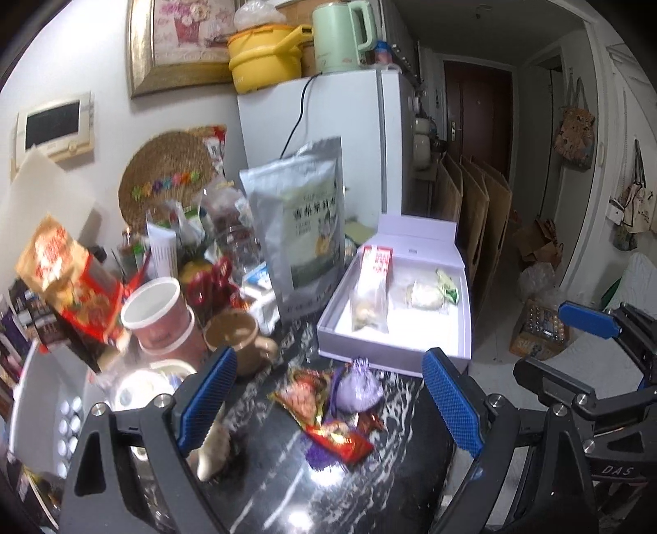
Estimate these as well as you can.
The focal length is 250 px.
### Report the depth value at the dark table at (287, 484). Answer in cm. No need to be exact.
approximately 22cm

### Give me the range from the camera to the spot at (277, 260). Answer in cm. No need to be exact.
approximately 37cm

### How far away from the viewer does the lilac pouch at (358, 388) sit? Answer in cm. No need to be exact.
approximately 29cm

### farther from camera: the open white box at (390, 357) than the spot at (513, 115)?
no

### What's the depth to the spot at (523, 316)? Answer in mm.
approximately 1056mm

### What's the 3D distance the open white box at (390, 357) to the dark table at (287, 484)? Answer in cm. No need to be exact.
approximately 22cm

